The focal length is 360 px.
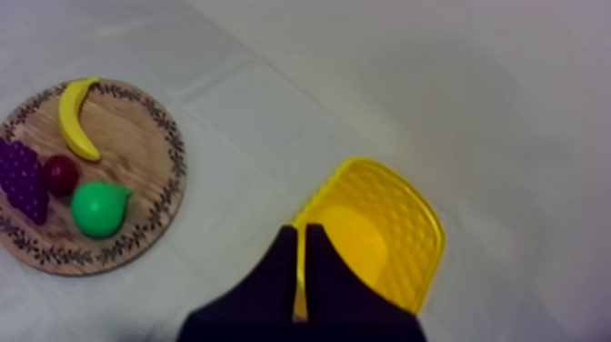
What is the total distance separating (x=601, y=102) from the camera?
400 mm

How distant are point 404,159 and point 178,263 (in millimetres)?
417

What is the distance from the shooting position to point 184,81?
0.544m

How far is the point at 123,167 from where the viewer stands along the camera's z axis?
0.425 meters

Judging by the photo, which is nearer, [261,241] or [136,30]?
[261,241]

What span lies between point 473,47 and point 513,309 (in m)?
0.495

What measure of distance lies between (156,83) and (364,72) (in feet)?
1.136

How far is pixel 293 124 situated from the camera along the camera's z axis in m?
0.591

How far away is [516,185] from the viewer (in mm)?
541

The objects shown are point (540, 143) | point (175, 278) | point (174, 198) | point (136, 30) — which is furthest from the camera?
point (136, 30)

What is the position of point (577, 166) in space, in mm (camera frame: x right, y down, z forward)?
(432, -8, 466)

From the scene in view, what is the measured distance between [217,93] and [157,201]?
225 mm

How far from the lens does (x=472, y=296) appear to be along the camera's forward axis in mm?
555

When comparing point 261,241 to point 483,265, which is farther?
point 483,265

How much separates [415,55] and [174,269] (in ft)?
1.529

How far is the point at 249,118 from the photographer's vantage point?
1.836 ft

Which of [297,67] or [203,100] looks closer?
[203,100]

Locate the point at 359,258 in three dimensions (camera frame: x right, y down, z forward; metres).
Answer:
(0.064, 0.126, 0.502)

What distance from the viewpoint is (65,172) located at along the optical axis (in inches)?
13.88

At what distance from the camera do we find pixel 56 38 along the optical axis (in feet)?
1.561

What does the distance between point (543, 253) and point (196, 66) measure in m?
0.735

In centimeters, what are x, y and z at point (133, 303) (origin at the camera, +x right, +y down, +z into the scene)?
(-21.0, 15.1, 34.7)

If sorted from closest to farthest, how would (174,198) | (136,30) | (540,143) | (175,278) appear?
1. (175,278)
2. (174,198)
3. (540,143)
4. (136,30)
